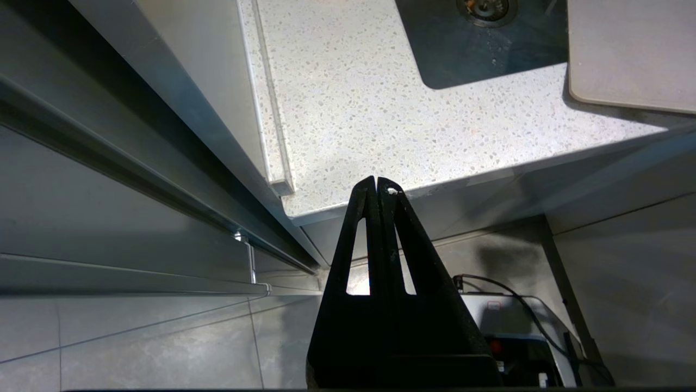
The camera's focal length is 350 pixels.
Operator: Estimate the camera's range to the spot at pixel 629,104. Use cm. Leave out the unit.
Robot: 36.7
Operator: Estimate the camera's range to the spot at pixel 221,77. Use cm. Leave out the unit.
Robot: 20.7
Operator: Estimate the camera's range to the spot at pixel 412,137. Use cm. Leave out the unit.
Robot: 35.8
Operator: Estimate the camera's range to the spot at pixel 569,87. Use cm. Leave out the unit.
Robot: 37.2
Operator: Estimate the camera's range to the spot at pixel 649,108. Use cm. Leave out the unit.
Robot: 36.5
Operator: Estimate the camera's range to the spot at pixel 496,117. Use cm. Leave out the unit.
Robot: 36.4
